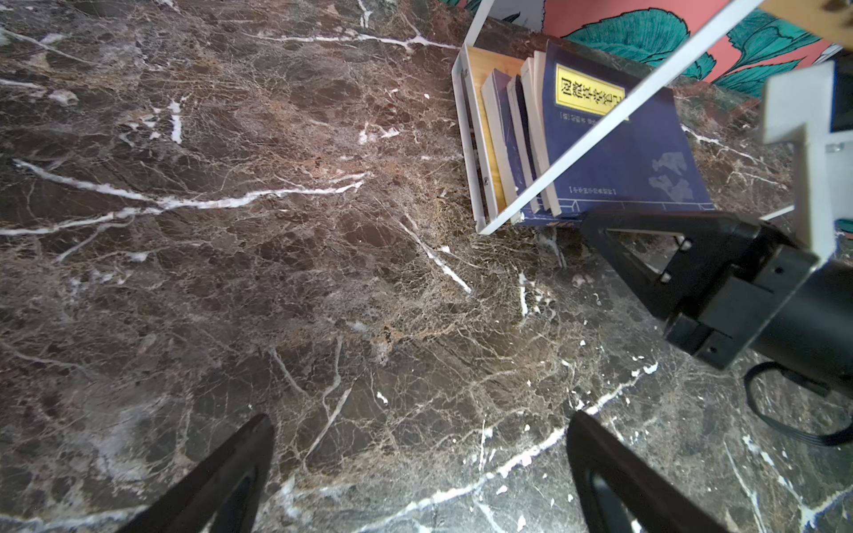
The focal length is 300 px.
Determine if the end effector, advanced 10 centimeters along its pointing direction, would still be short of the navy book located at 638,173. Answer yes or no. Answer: yes
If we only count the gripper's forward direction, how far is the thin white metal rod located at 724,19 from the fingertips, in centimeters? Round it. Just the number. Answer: 8
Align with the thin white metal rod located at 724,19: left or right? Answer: right
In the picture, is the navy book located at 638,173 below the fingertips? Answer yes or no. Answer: no
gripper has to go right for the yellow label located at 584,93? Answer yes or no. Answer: yes
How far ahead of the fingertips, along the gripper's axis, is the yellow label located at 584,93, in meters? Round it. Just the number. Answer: 0.23
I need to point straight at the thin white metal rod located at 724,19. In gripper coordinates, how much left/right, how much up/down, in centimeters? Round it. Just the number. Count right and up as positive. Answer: 12, 11
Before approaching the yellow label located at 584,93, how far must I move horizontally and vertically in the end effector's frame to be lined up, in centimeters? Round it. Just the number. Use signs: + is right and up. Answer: 15, 9
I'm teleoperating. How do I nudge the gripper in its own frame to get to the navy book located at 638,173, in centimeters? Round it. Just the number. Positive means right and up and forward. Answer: 20, 3, 21
